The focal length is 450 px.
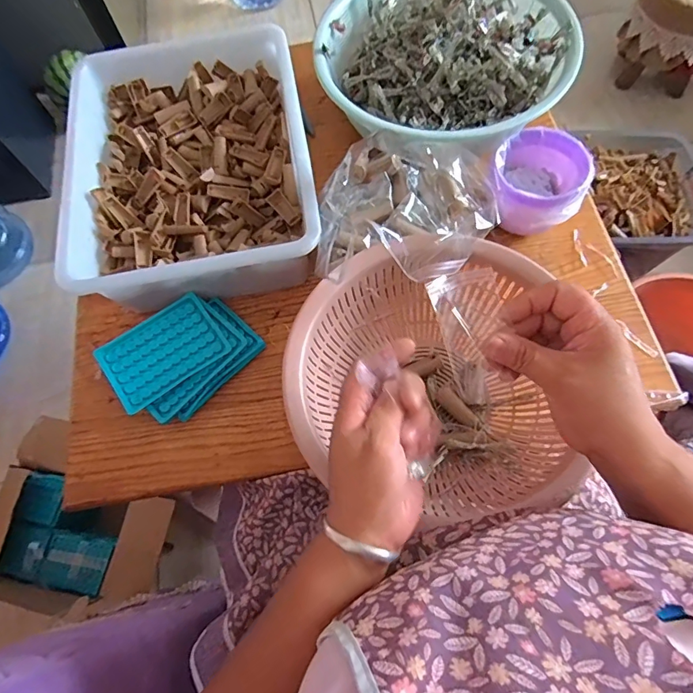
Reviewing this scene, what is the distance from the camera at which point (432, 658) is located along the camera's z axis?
20.3cm

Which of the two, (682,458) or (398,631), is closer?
(398,631)

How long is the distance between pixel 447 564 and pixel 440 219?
357 millimetres

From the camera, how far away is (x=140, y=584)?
79.8 centimetres

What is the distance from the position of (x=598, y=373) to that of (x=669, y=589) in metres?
0.121

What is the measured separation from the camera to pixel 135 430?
52.7 cm

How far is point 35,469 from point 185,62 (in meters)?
0.802

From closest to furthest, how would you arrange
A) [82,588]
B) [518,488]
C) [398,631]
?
1. [398,631]
2. [518,488]
3. [82,588]

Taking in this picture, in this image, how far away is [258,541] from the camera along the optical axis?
0.491 metres

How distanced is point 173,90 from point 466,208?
453 millimetres

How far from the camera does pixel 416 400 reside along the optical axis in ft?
1.043

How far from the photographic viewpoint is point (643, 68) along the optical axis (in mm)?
1304

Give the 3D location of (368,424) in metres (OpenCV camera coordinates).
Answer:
(0.015, 0.053, 0.305)

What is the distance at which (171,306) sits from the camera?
540 millimetres

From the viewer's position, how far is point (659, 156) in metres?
1.016

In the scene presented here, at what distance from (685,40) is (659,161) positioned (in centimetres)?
42.7

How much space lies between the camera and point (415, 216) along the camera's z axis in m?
0.486

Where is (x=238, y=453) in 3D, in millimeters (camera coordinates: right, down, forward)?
(-122, 121, 507)

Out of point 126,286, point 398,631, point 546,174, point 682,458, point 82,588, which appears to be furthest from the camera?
point 82,588

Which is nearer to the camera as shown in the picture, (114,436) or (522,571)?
(522,571)

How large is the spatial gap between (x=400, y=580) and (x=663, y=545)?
5.69 inches

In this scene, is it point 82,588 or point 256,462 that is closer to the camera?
point 256,462

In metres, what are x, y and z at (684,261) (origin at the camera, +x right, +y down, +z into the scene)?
(0.885, -0.223, 1.182)
